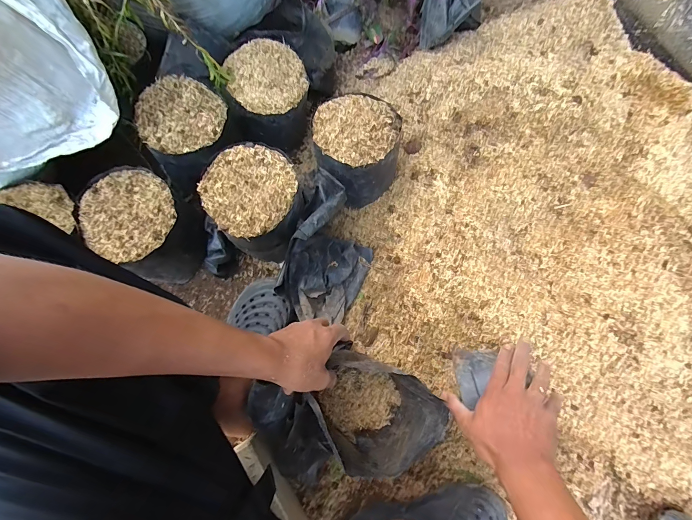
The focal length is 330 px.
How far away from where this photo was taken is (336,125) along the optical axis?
603 mm

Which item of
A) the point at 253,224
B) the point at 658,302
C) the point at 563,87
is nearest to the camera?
the point at 253,224

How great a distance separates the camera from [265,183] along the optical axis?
54.2 cm

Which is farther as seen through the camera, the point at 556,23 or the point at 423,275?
the point at 556,23

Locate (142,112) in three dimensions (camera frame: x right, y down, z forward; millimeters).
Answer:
(-355, -256, 581)

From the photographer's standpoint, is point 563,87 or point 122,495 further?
point 563,87

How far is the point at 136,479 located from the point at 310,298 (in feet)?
1.17

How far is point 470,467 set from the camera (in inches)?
23.16

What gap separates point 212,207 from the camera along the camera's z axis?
1.743 ft

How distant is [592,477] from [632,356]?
0.22 m

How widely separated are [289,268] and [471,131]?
0.49 m

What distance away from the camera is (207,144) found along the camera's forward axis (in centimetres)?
57.4

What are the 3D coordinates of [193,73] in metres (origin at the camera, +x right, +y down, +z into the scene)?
(-0.312, -0.382, 0.682)

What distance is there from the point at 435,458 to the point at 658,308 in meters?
0.48

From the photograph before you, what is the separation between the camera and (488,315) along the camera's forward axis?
0.58 m

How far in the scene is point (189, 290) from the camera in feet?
2.19

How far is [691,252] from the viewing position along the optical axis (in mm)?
618

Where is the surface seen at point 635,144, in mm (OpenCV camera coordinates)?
(592, -236, 682)

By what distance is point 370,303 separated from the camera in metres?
0.65

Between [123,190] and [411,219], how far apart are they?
20.13 inches

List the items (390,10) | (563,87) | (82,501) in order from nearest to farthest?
(82,501) < (563,87) < (390,10)

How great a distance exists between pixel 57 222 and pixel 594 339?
932mm

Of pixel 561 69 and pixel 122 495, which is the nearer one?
pixel 122 495
